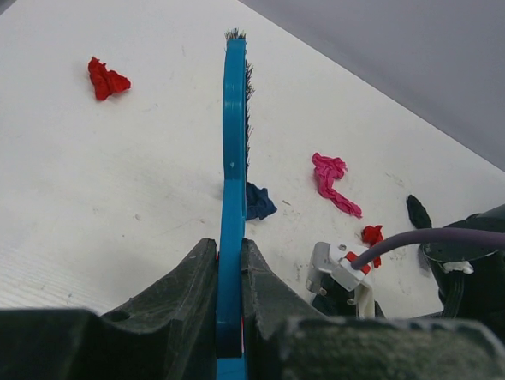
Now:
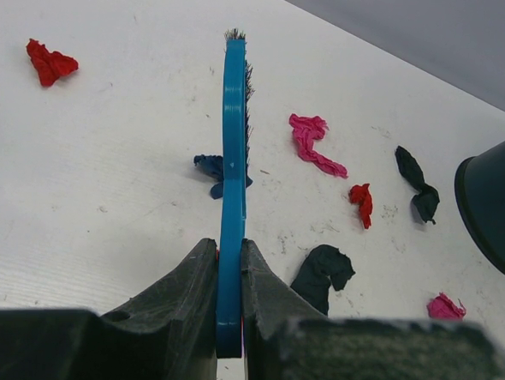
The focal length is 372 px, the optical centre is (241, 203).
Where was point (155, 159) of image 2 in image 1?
[189, 177]
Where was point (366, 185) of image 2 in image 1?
[379, 227]
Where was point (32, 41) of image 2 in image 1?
[93, 59]
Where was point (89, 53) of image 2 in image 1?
[141, 76]
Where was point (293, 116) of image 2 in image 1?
[316, 154]
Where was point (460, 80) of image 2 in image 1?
[470, 141]
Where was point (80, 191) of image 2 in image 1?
[120, 198]
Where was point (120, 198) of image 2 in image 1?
[154, 209]
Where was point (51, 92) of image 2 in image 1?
[104, 106]
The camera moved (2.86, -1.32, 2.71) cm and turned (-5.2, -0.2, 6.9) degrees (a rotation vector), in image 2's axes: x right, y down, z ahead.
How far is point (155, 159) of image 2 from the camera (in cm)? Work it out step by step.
In image 1: (189, 177)
Lens distortion: small
Corrected for the turn = (189, 177) rotated by (5.2, 0.2, -6.9) degrees = (185, 149)
Parallax in x = 185 - 155 = 30 px
Pixels from centre = 185 - 241 = -56 px
Depth = (focal length · move right - pixels from centre · move ahead) / parallax = (372 · 2.86 - (-56) · 2.71) / 30 = (1063.92 - (-151.76)) / 30 = 1215.68 / 30 = 40.5 cm
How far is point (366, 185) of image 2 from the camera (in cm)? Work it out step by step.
In image 1: (379, 227)
Lens distortion: small
Corrected for the turn = (379, 227) rotated by (5.2, 0.2, -6.9) degrees = (380, 176)
Parallax in x = 380 - 366 = 14 px
Pixels from centre = 380 - 241 = 139 px
Depth = (focal length · move right - pixels from centre · move ahead) / parallax = (372 · 2.86 - 139 · 2.71) / 14 = (1063.92 - 376.69) / 14 = 687.23 / 14 = 49.1 cm
